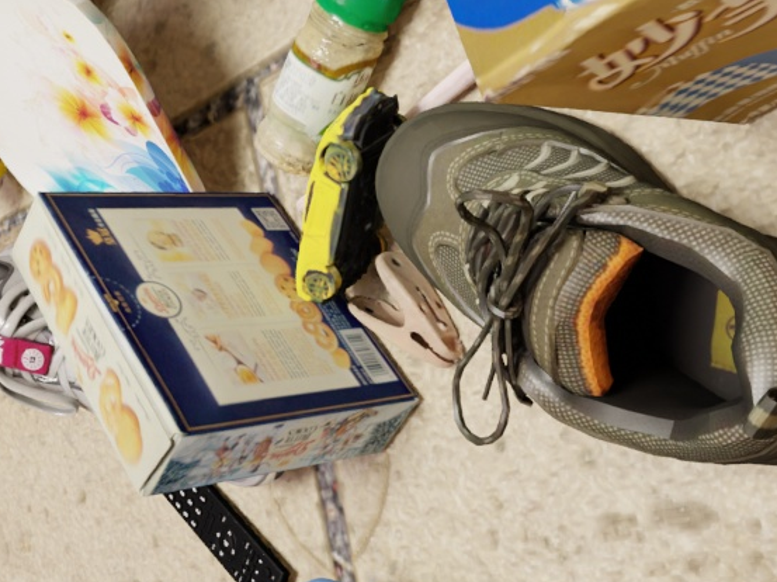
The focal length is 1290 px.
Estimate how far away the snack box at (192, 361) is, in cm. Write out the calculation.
Edge pixels: (15, 241), (419, 402)
Real span ≈ 20.0 cm
Span in pixels = √((419 - 15)² + (402 - 241)²) = 435 px
Depth = focal length × real span / span in pixels = 1290 × 20.0 / 435 = 59.3 cm
